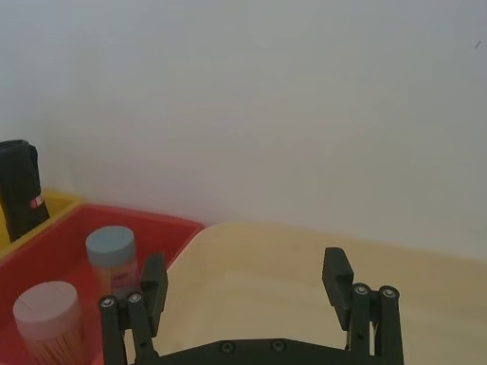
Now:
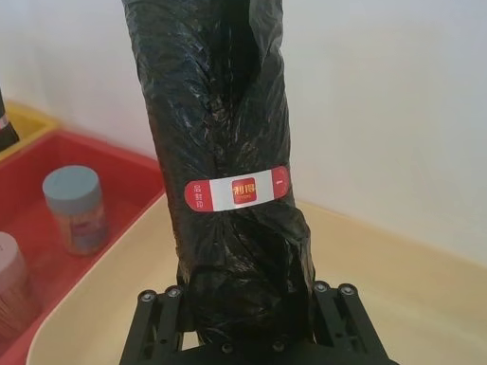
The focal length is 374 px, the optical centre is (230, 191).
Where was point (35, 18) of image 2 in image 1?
[66, 113]
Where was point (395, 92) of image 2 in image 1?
[369, 129]
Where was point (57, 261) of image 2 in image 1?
[96, 316]
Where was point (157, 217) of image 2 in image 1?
[188, 260]
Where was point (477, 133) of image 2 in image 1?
[437, 150]
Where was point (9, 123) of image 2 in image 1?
[43, 201]
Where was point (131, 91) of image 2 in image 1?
[151, 161]
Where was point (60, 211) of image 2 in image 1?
[102, 264]
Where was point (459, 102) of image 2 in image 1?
[419, 129]
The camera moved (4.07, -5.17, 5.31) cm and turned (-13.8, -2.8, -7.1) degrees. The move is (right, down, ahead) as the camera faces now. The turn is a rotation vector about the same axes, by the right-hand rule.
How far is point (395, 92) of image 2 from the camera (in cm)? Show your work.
Match in image 1: (369, 129)
Lens distortion: small
Corrected for the turn = (369, 129) rotated by (13.8, 2.8, 7.1) degrees = (414, 50)
Shift in y = 50 - 92 = -42 px
Pixels from centre = 50 - 191 = -141 px
Depth = (focal length * move down - pixels from centre * move ahead) / shift = (374 * (-5.17) - (-141) * 5.31) / (-42) = (-1933.58 - (-748.71)) / (-42) = -1184.87 / (-42) = 28.2 cm
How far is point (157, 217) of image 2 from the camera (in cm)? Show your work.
Match in image 1: (188, 260)
Lens distortion: small
Corrected for the turn = (188, 260) rotated by (13.8, 2.8, 7.1) degrees = (204, 165)
Shift in y = 165 - 217 = -52 px
Pixels from centre = 165 - 191 = -26 px
Depth = (focal length * move down - pixels from centre * move ahead) / shift = (374 * (-5.17) - (-26) * 5.31) / (-52) = (-1933.58 - (-138.06)) / (-52) = -1795.52 / (-52) = 34.5 cm
